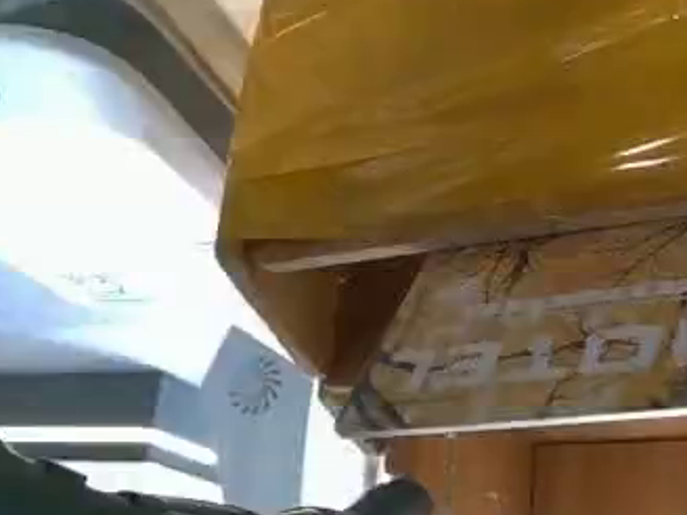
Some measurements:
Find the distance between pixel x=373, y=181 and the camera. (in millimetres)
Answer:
143 millimeters
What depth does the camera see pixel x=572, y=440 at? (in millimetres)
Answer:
260 millimeters
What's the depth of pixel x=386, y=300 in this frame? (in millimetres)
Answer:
168 millimeters
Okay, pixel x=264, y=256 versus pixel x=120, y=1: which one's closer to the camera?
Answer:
pixel x=264, y=256
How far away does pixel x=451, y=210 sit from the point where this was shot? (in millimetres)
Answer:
134 millimeters
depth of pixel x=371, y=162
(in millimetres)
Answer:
144 millimeters
